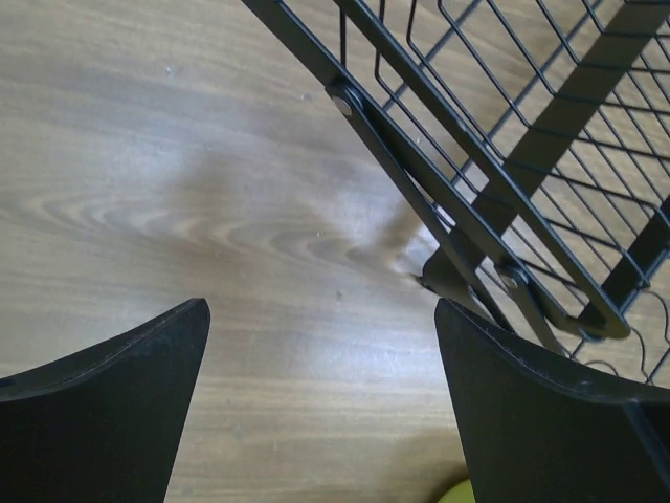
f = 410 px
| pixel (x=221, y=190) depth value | 241 millimetres |
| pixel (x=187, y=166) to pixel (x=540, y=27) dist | 263 millimetres |
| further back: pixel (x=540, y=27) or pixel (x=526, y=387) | pixel (x=540, y=27) |
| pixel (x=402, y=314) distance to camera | 291 millimetres |
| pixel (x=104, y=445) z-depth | 85 millimetres |
